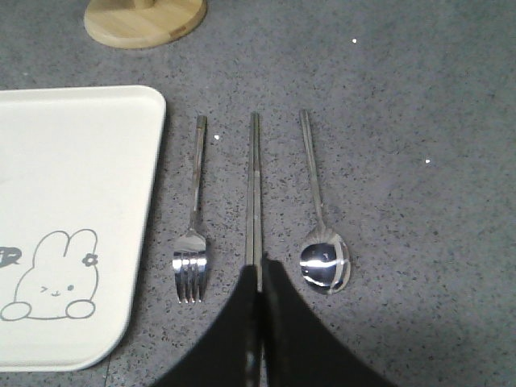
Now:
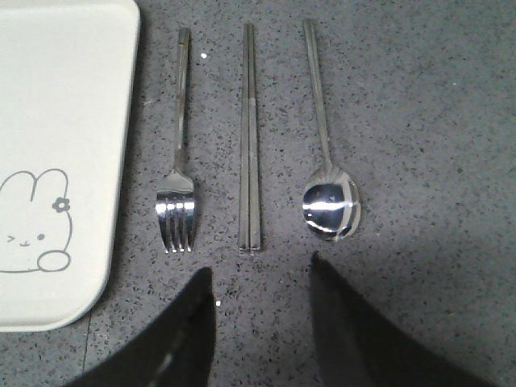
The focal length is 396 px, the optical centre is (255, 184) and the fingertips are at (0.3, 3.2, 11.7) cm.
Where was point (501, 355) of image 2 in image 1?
out of view
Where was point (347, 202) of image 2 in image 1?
[339, 260]
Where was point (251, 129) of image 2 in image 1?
[255, 196]
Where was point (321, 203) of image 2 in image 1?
[316, 261]
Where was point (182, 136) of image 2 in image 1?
[197, 202]
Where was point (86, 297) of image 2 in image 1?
[107, 341]
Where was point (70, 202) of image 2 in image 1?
[98, 258]
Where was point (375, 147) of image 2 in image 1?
[362, 213]
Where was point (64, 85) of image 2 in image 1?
[99, 160]
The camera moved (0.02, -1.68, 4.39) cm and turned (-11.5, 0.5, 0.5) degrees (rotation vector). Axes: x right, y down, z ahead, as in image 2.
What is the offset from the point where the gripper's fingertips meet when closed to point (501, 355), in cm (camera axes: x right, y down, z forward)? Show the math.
In image 1: out of view, so can't triangulate
Depth ≈ 21.9 cm
Right of the camera = (x - centre x) * depth / focal length = (501 - 255) * 21.9 / 396 = 13.6 cm
Down from the camera = (y - centre y) * depth / focal length = (355 - 184) * 21.9 / 396 = 9.5 cm
Offset = (right, down, depth) - fingertips = (13.6, 9.5, 21.9) - (0.3, 3.2, 11.7) = (13.3, 6.3, 10.2) cm
Between the fingers? no
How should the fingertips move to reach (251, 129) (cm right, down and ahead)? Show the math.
In image 1: (255, 196)
Lens distortion: small
With the camera's turn undone = (255, 196) rotated by (11.5, -0.5, -0.5) degrees = (251, 116)
Parallax in y = 116 - 129 = -13 px
Pixels from centre = 116 - 184 = -68 px
Depth = (focal length * move down - pixels from centre * move ahead) / parallax = (396 * (-1.68) - (-68) * 4.39) / (-13) = (-665.28 - (-298.52)) / (-13) = -366.76 / (-13) = 28.2 cm
Right of the camera = (x - centre x) * depth / focal length = (251 - 255) * 28.2 / 396 = -0.3 cm
Down from the camera = (y - centre y) * depth / focal length = (129 - 184) * 28.2 / 396 = -3.9 cm
Offset = (right, down, depth) - fingertips = (-0.3, -3.9, 28.2) - (0.3, 3.2, 11.7) = (-0.6, -7.1, 16.5) cm
Between the fingers? no
